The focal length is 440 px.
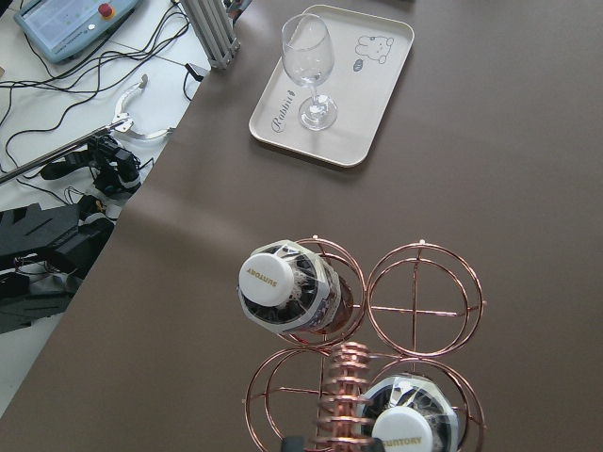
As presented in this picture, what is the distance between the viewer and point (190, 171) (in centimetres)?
77.7

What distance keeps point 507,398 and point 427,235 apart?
0.827 ft

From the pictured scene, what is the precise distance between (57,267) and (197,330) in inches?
12.27

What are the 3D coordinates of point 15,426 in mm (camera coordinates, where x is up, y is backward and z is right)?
(-308, -678, -447)

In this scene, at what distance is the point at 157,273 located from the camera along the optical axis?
0.726m

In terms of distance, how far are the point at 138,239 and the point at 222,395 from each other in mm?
296

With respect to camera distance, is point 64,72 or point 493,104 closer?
point 493,104

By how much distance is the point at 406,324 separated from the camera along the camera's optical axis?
647 millimetres

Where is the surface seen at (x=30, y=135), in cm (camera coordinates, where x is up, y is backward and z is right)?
(20.8, -97.3, -60.5)

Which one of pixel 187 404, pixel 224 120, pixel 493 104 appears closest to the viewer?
pixel 187 404

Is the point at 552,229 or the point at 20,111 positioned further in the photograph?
the point at 20,111

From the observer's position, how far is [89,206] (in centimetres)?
84.9

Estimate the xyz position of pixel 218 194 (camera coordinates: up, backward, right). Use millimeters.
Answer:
(59, -756, -145)

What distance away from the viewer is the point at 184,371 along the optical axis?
2.199 ft

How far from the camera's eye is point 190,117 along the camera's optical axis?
2.667ft

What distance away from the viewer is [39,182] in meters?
0.927

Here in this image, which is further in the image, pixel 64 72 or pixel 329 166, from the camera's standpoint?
pixel 64 72

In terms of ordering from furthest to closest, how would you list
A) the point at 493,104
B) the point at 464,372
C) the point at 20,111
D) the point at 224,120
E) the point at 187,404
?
1. the point at 20,111
2. the point at 224,120
3. the point at 493,104
4. the point at 187,404
5. the point at 464,372

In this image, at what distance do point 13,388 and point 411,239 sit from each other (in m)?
0.757

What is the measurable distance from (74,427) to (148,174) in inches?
16.72

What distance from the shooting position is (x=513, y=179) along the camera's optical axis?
2.265 ft

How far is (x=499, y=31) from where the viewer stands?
0.777 metres

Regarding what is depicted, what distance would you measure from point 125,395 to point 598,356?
0.685 meters
